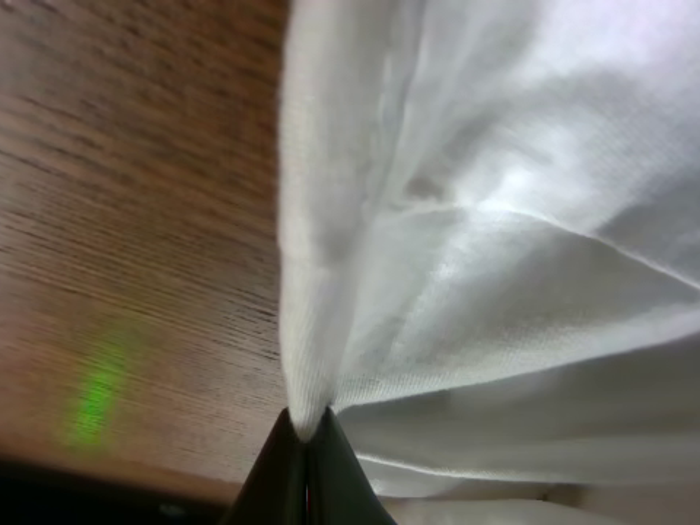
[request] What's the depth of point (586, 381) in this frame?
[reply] Its depth is about 108mm.
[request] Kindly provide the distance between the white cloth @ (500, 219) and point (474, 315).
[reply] 22mm
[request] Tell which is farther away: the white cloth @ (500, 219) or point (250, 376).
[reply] That would be point (250, 376).
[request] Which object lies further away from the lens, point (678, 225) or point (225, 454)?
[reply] Farther: point (225, 454)
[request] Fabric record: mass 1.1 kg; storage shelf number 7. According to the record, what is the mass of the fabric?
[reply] 1.1 kg
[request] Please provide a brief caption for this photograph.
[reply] Gripper grasping white fabric on a wooden surface
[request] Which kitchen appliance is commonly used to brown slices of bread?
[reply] A toaster
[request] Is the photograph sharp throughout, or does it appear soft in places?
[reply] The photograph appears soft and somewhat blurred in places.
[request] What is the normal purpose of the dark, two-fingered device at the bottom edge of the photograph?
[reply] It is normally used to grasp and hold objects.
